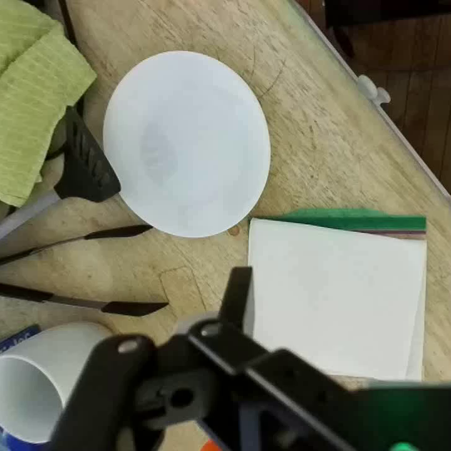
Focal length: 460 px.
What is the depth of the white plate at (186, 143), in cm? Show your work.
Actual size ≈ 17.4 cm
Edges: (154, 55), (222, 232)
Size in the image = √((222 − 154)² + (232 − 55)²) = 190 px
Distance = focal length × actual size ÷ size in the image = 460 × 17.4 ÷ 190 = 42.1 cm
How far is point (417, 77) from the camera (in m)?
1.246
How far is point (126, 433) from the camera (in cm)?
8.5
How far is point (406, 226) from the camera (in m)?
0.409
